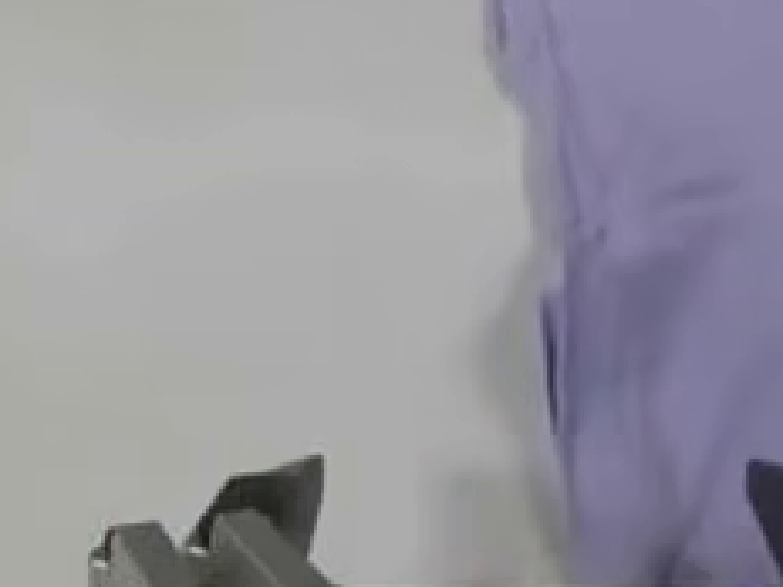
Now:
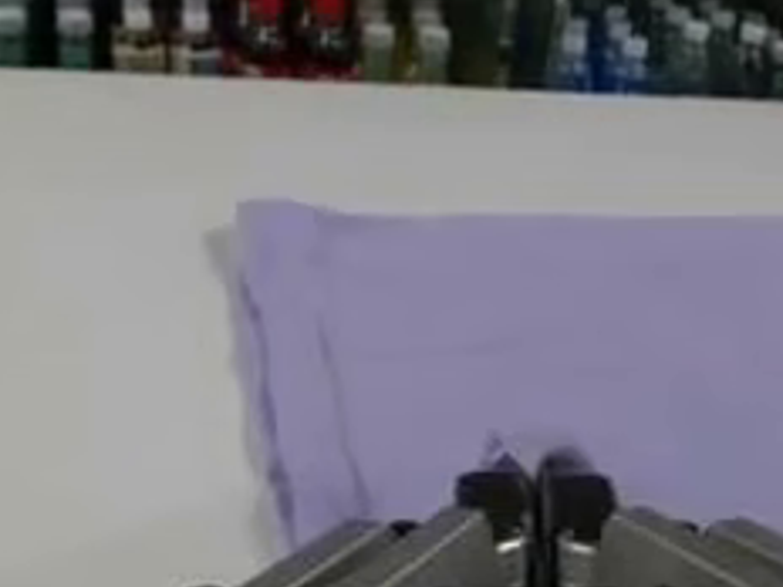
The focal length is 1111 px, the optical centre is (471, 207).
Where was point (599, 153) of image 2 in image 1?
out of view
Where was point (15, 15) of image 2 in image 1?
out of view
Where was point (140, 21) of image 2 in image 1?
out of view
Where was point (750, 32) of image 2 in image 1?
out of view
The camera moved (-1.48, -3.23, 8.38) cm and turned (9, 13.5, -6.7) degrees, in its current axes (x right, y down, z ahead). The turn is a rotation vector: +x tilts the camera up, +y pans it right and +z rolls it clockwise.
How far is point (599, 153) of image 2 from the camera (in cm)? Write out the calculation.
In image 1: out of view, so can't triangulate
Depth ~ 51.2 cm
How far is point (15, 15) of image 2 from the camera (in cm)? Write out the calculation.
In image 1: out of view, so can't triangulate
Depth ~ 126.5 cm
